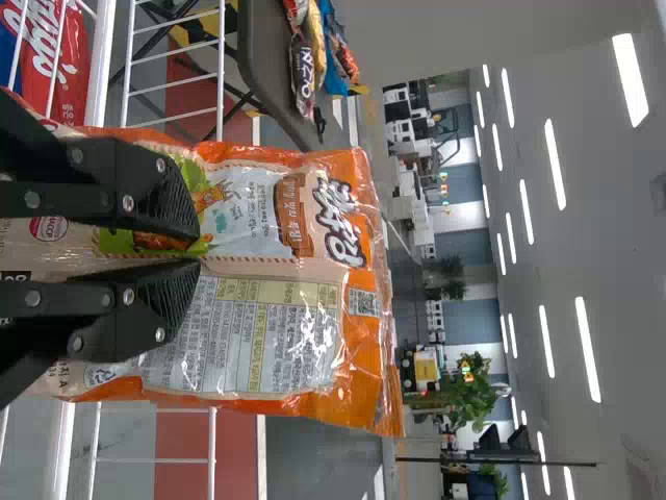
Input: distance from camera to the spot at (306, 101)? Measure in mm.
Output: 1267 millimetres
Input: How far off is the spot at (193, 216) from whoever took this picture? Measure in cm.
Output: 15.6 centimetres
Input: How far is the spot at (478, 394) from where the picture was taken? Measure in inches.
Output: 270.7 inches
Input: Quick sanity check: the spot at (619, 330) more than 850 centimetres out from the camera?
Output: No
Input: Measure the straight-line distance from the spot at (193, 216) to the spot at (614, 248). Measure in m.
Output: 4.315 metres
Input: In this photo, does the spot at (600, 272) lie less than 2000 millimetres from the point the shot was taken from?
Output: No
